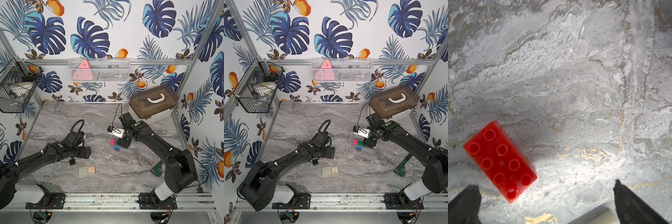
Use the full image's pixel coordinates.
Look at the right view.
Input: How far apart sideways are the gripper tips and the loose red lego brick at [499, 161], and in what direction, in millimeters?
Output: left: 41
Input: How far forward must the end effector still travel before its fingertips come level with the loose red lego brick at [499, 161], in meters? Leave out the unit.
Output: 0.03
